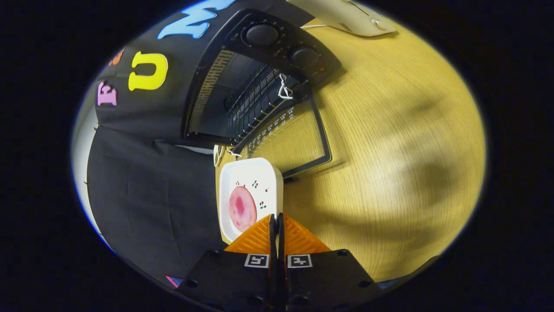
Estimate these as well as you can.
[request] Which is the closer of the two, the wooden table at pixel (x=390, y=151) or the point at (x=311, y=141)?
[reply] wooden table at pixel (x=390, y=151)
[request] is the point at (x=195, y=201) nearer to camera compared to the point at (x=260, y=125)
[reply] no
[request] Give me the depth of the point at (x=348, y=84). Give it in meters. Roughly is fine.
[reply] 0.16
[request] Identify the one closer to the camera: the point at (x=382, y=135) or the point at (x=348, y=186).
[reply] point at (x=382, y=135)
